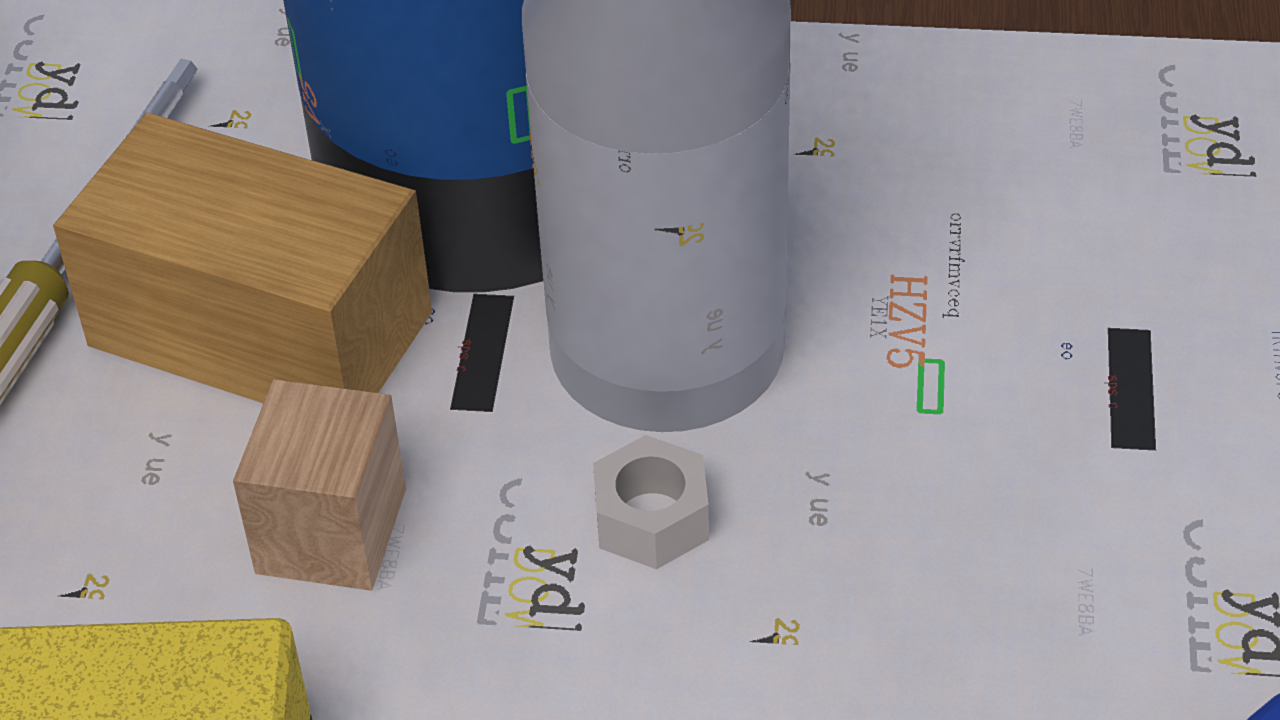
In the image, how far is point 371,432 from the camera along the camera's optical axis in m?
0.562

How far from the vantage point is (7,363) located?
2.004 feet

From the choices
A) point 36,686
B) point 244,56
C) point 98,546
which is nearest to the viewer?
point 36,686

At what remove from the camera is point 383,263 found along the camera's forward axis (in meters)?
0.595

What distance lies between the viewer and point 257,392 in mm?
611

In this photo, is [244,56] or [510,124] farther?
[244,56]

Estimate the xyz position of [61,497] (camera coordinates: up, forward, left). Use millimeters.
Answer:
(-33, 597, 138)

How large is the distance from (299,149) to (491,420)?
0.113m

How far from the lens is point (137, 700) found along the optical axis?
20.01 inches

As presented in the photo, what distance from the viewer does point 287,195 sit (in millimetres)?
600

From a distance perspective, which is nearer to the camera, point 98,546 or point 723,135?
point 723,135

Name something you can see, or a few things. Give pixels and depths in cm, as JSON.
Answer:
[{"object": "block", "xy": [321, 484], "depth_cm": 55.2}]

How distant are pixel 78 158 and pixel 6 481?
0.371 ft

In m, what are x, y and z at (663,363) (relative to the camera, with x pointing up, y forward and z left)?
(-0.001, 0.586, -0.006)

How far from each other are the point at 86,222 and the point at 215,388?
53 mm

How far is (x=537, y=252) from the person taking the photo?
0.632 metres

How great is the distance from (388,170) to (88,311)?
0.082 metres

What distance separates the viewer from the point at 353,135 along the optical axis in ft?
1.999
